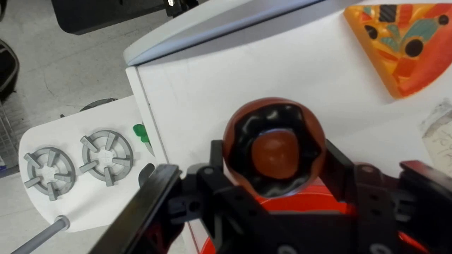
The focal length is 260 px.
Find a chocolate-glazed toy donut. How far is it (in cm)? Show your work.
Location: (273, 138)
Edges: (223, 148), (325, 146)
Size in the image = √((325 − 223)² + (148 − 146)²) = 102 px
Actual size ≈ 5.7 cm
Distance from the camera = focal length × actual size ÷ size in the image = 260 × 5.7 ÷ 102 = 14.5 cm
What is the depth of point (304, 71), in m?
0.191
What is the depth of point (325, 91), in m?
0.192
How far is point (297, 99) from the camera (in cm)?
19.7
